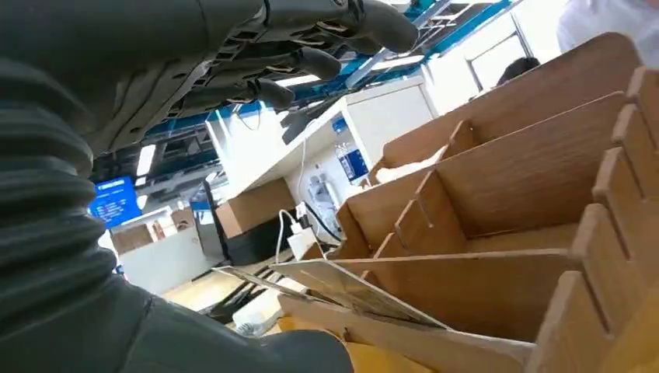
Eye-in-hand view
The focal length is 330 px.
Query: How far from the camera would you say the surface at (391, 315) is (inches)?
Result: 4.9
